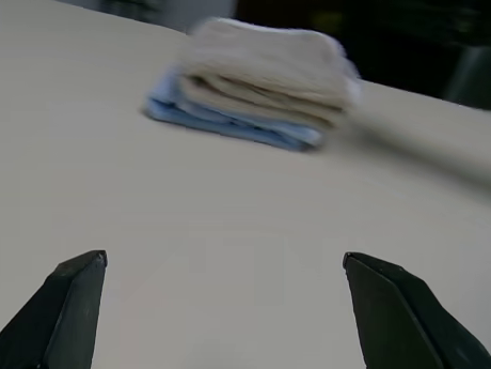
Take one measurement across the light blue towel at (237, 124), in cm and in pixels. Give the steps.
Physical span ≈ 16.9 cm
Opposite edges: (153, 88), (297, 150)
Apparent span = √((297 - 153)² + (150 - 88)²) = 157 px
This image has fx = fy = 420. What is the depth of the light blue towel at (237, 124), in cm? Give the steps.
Distance = focal length · physical span / apparent span = 420 · 16.9 / 157 = 45.2 cm
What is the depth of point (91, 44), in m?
0.657
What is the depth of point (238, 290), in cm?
26.2
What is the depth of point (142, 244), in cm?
28.7
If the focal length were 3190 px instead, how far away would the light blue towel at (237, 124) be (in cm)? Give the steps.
Distance = focal length · physical span / apparent span = 3190 · 16.9 / 157 = 343.4 cm
